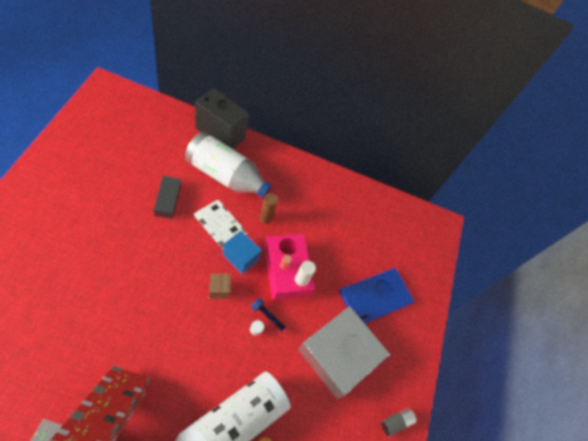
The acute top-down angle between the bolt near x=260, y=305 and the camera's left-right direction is 42 deg.
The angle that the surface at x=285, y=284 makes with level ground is 0 deg.
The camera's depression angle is 58 deg.
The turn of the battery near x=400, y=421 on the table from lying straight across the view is 24 deg.
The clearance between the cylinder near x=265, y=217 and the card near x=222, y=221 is 4 cm.
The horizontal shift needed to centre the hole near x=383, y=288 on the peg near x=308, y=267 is 16 cm.
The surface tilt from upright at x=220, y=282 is 90 deg.
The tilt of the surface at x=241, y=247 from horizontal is 1 deg.
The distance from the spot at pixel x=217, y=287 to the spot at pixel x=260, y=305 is 8 cm.
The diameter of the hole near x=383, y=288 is 4 cm.
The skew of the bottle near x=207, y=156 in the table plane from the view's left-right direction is 31 deg.
